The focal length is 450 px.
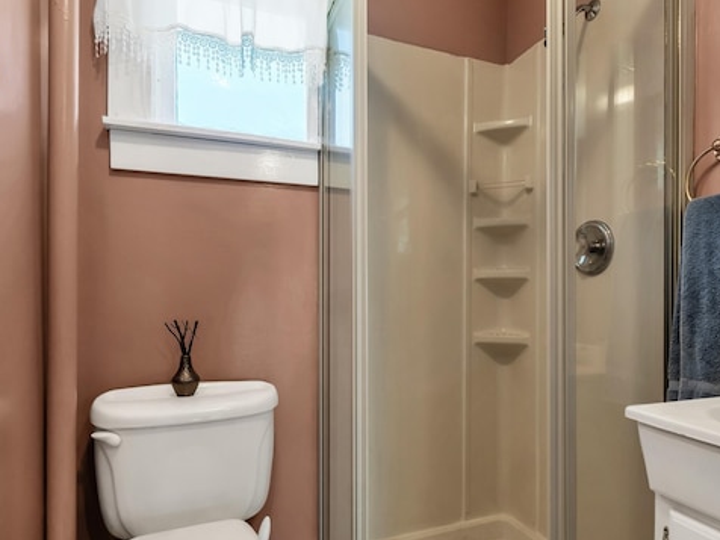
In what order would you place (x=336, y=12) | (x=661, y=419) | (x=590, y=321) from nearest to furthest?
1. (x=661, y=419)
2. (x=590, y=321)
3. (x=336, y=12)

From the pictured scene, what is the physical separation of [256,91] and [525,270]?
4.01 ft

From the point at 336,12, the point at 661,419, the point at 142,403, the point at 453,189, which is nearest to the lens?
the point at 661,419

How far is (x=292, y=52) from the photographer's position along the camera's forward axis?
5.20 ft

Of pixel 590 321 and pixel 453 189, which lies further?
pixel 453 189

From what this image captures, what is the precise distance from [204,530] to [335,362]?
1.99 feet

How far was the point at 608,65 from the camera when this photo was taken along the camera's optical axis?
1.02 meters

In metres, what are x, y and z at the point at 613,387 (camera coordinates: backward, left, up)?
(-1.00, -0.61, -0.28)

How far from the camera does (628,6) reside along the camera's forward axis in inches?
40.8

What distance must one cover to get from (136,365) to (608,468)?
139 centimetres

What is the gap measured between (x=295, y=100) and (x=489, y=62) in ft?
2.80

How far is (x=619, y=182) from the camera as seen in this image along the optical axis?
1.02 metres

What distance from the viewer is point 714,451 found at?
1.90 feet

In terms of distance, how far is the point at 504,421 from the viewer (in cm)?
187

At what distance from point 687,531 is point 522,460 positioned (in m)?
1.21

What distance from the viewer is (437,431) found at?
182 cm

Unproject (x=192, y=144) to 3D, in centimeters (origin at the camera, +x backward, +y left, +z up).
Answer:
(-154, 54, 41)

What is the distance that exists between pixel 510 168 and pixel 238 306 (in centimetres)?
124

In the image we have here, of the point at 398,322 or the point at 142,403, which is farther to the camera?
the point at 398,322

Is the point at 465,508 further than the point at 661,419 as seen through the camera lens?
Yes

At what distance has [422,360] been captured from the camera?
1.81 metres

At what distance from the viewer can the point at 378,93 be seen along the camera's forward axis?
1637mm

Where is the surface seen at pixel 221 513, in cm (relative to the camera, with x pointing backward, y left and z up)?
(-132, 40, -72)
